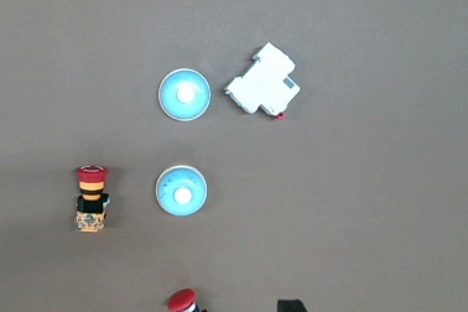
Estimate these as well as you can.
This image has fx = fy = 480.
### How far are you from the white block? Measure from the fingertips. Answer in cm. A rough figure will do. Don't use digits. If it isn't there, say 'none'.
forty-four centimetres

